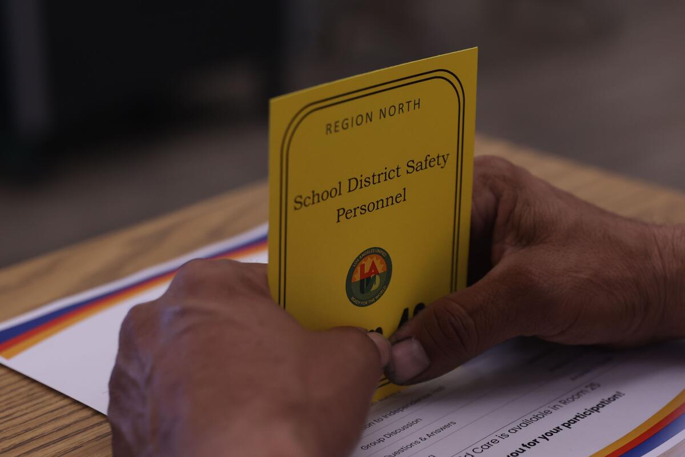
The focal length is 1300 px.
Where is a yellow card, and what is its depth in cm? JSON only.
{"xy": [373, 193], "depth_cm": 50.0}
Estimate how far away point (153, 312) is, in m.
0.47
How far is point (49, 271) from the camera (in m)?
0.66
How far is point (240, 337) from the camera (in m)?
0.45
